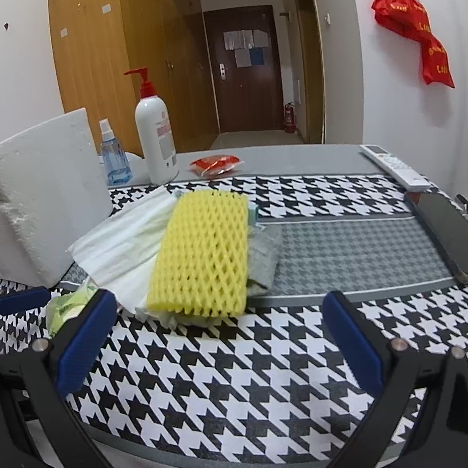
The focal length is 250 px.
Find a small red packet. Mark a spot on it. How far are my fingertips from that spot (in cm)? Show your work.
Where the fingertips would meet: at (221, 288), depth ≈ 12.9 cm
Small red packet: at (215, 165), depth ≈ 38.5 cm
Forward = object depth - fingertip depth = 38.5 - 12.9 = 25.6 cm
Right of the fingertips ≈ -0.7 cm
Down from the fingertips ≈ -12.4 cm
Total distance = sqrt(forward^2 + right^2 + down^2) = sqrt(25.6^2 + (-0.7)^2 + (-12.4)^2) = 28.5 cm
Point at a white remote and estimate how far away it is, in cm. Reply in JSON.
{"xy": [390, 163], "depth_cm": 33.1}
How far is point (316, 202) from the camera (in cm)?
29.3
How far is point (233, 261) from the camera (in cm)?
16.9
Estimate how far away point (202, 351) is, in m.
0.153
